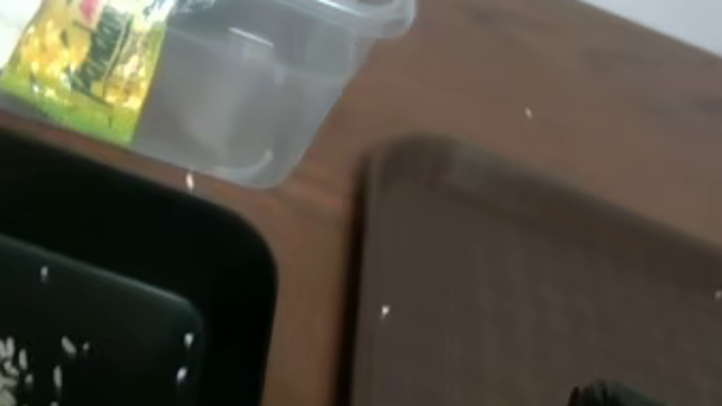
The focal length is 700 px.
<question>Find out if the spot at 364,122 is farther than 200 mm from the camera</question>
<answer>Yes</answer>
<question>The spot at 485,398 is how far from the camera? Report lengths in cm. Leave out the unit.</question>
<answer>27</answer>
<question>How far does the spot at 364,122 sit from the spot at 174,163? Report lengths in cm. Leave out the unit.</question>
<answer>12</answer>
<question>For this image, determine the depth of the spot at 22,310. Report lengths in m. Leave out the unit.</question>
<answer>0.20</answer>
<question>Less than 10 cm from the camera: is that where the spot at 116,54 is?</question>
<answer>No</answer>
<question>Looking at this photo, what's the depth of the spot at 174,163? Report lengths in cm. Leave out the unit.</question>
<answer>28</answer>
